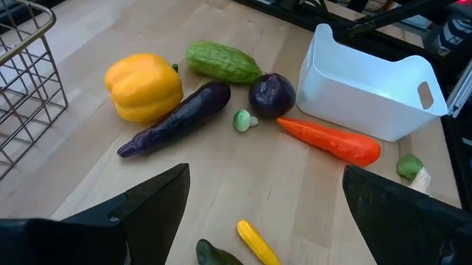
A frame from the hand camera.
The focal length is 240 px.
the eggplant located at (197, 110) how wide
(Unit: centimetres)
3.1 centimetres.

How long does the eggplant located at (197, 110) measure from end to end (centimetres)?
14.4 centimetres.

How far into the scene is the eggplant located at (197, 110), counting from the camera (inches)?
11.6 inches.

